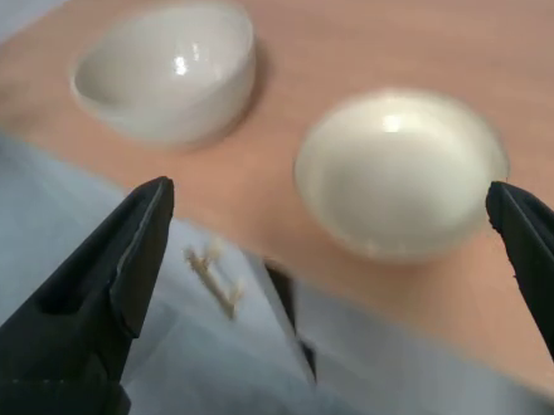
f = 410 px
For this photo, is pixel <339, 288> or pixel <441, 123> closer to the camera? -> pixel <339, 288>
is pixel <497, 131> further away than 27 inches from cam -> no
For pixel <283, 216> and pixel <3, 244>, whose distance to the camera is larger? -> pixel <3, 244>
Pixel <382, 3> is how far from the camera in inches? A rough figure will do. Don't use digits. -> sixteen inches
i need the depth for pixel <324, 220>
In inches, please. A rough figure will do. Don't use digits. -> ten inches
